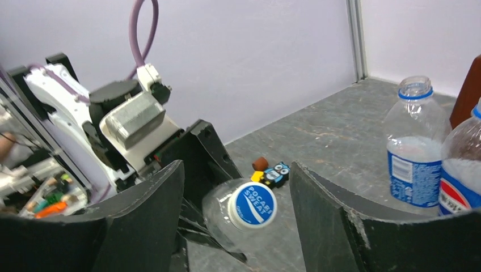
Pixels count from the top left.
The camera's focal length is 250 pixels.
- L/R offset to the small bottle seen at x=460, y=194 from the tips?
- Just about 229 mm to the right.
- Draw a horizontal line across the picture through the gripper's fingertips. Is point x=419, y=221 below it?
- Yes.
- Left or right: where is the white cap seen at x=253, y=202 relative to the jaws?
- Right, I think.
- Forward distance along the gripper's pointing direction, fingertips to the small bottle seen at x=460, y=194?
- Something like 31 mm.
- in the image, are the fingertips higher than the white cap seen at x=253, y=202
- Yes.
